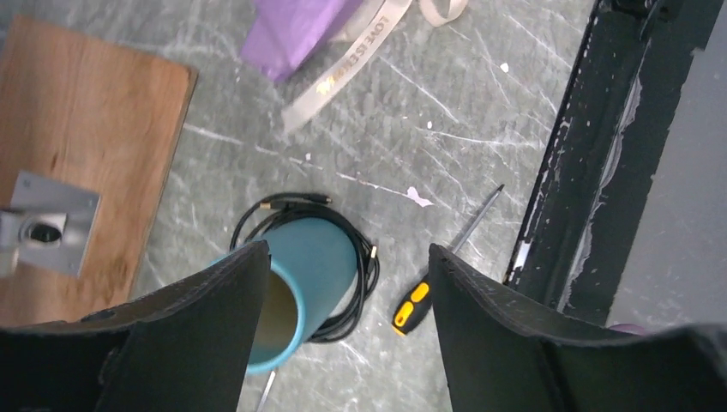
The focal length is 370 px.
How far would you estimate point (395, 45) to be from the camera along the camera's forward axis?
0.422 meters

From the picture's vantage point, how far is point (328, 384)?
42.9 centimetres

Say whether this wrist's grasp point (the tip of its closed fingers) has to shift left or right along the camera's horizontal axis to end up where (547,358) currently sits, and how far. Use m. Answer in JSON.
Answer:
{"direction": "right", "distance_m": 0.033}

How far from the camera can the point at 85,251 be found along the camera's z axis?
16.62 inches

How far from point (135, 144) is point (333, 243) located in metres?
0.262

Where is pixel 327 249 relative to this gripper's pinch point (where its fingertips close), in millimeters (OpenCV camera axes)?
(-25, 19, 181)

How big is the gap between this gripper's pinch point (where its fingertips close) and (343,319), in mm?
283

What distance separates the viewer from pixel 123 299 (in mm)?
425

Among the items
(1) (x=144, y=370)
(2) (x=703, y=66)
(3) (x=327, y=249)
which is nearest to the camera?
(1) (x=144, y=370)

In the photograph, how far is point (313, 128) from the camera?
16.78 inches

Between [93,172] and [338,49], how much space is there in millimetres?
317

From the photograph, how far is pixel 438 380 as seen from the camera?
42.4 centimetres

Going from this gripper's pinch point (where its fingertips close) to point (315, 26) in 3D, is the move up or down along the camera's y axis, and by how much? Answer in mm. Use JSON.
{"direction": "up", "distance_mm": 190}

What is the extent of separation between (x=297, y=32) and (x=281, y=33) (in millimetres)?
24

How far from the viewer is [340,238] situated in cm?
39.2

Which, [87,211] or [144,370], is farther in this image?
[87,211]

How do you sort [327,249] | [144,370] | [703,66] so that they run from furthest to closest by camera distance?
[703,66]
[327,249]
[144,370]

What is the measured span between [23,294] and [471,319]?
1.790ft

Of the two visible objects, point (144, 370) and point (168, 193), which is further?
point (168, 193)

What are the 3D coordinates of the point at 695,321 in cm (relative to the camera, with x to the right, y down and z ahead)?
(37.3, 12.7, 41.0)

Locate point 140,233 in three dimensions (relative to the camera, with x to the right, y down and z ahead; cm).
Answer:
(-25.6, 2.8, 42.3)

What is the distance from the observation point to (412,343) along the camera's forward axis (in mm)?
425

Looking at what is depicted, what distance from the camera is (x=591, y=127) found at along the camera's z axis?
414 mm

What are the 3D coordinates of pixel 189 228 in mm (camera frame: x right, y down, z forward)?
(-204, 24, 433)

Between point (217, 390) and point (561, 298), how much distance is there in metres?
0.415

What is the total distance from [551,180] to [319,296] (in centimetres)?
30.8

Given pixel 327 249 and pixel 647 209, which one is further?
pixel 647 209
